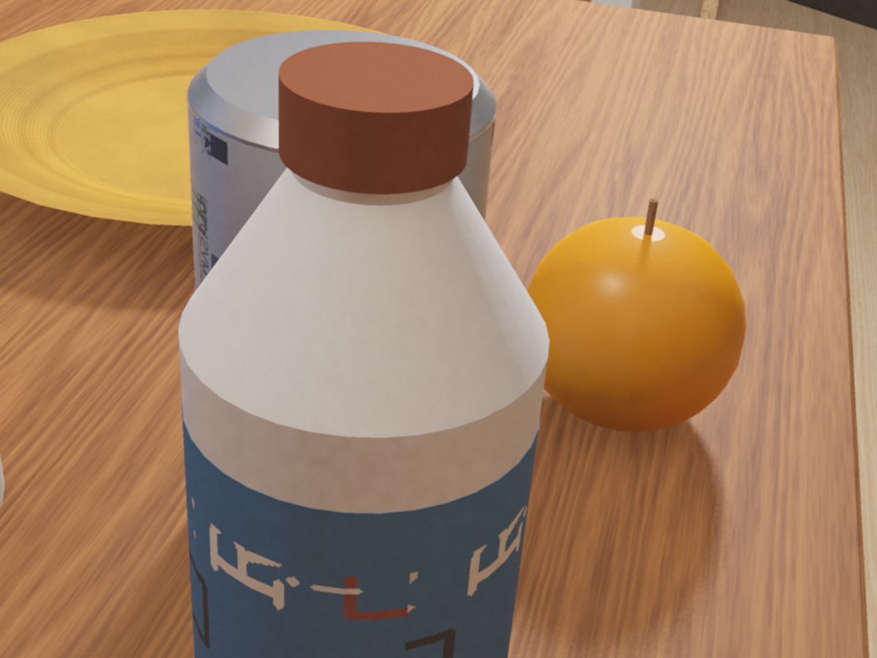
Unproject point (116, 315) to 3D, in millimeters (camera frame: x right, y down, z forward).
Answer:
(-105, -4, 409)

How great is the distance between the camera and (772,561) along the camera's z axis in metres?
0.328

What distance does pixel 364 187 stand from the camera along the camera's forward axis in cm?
18.7

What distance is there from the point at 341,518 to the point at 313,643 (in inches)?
1.12

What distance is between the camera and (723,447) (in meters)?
0.370

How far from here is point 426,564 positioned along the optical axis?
0.207 meters

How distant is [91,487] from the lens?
33.6cm

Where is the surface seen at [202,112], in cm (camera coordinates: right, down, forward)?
(-4.8, -4.4, 25.5)

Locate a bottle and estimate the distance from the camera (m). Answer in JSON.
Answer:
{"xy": [361, 384], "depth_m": 0.190}

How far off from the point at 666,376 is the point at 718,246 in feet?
0.500

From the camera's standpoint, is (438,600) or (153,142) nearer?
(438,600)

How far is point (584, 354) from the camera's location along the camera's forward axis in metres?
0.343

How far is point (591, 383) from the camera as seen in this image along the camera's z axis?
0.345 metres

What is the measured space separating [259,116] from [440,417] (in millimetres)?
85

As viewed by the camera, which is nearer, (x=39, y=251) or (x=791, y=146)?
(x=39, y=251)

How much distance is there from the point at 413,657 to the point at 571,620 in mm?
96

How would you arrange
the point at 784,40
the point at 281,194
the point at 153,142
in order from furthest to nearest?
the point at 784,40
the point at 153,142
the point at 281,194

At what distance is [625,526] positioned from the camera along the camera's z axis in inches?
13.25
